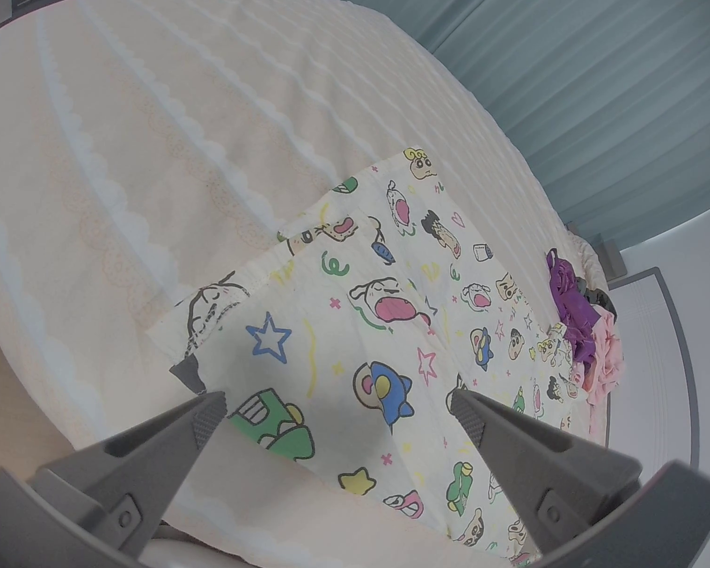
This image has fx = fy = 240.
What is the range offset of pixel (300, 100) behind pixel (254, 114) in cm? 3.8
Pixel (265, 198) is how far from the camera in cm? 16.0
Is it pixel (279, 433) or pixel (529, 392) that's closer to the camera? pixel (279, 433)
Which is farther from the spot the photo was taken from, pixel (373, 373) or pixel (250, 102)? pixel (250, 102)
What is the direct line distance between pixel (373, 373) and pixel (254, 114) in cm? 23.1
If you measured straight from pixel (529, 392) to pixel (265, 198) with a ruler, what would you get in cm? 40.4
